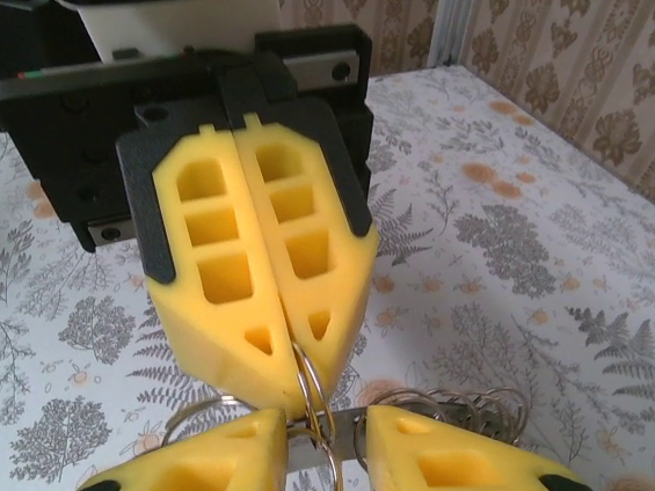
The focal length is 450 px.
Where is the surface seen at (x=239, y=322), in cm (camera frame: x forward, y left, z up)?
(8.9, 1.7, -1.5)

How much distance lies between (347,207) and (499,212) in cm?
43.0

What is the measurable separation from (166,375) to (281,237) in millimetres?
284

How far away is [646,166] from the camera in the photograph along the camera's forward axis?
1.802 feet

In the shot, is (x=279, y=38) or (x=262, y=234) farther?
(x=279, y=38)

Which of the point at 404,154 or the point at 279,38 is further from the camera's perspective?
the point at 404,154

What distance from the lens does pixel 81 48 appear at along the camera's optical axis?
7.36 inches

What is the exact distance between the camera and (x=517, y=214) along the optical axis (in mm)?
492

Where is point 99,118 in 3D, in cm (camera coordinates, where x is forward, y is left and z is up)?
(11.5, 5.9, 3.2)

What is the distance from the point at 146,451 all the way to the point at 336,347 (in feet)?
0.881

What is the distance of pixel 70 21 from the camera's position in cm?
17.9

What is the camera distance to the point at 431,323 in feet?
1.258

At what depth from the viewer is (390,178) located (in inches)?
20.87

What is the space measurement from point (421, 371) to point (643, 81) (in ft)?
1.483

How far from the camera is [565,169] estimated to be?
559 mm

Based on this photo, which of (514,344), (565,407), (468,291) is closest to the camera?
(565,407)

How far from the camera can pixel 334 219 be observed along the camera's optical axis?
0.102m
